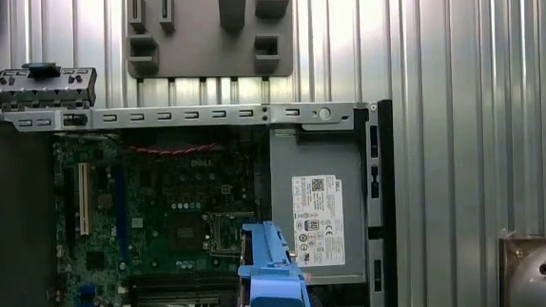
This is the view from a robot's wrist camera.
> Determine the physical width of the white rating label located at (317,222). Give it in m. Roughly is fine.
0.04
> Length of the white rating label located at (317,222) (m)? Roughly is fine.
0.08
